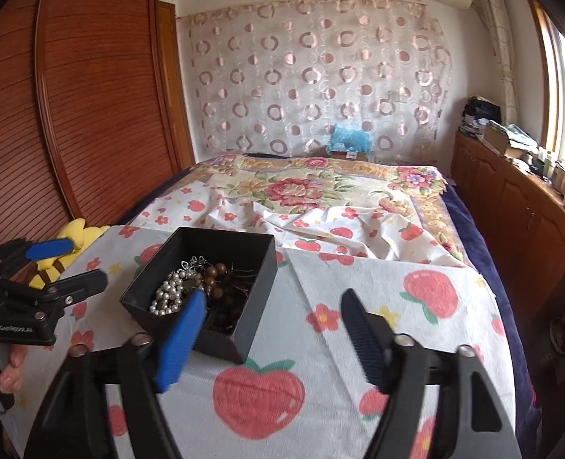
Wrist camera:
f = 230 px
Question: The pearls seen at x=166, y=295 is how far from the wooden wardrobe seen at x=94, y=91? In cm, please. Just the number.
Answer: 101.3

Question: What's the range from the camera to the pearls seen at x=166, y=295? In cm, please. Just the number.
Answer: 22.2

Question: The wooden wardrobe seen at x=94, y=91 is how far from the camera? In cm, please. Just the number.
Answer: 61.6

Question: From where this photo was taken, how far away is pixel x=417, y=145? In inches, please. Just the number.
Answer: 65.6

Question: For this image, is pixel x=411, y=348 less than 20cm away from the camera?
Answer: yes

